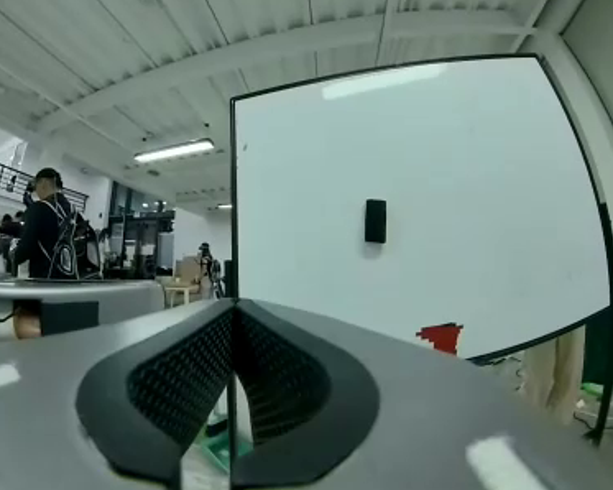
Query: What depth would a depth sensor at the camera report for pixel <314, 277>?
Options: 0.61 meters | 0.92 meters | 2.11 meters | 1.39 meters
Result: 0.61 meters
Query: Judge whether pixel <97, 28> lies more than 0.5 meters away from the camera.
Options: No | Yes
Result: Yes
Query: Does pixel <357, 35> lie beyond 0.85 meters of the camera?
Options: No | Yes
Result: Yes
Query: Say the depth of pixel <125, 114>.
Options: 1.93 meters | 1.14 meters | 0.68 meters
Result: 1.93 meters
